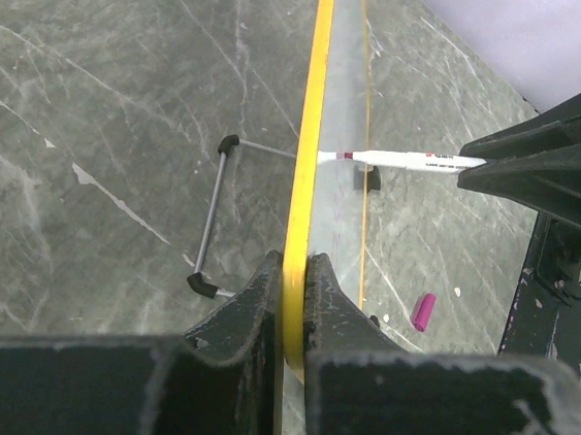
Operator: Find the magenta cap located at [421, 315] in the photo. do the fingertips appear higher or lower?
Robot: Higher.
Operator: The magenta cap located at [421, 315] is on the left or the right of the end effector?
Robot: Right.
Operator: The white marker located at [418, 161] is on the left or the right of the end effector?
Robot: Right.
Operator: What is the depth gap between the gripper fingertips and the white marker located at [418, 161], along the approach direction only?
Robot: 3.6in.
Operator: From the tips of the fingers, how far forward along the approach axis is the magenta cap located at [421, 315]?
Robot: 4.7in.
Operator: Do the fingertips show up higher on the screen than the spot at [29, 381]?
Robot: Yes.
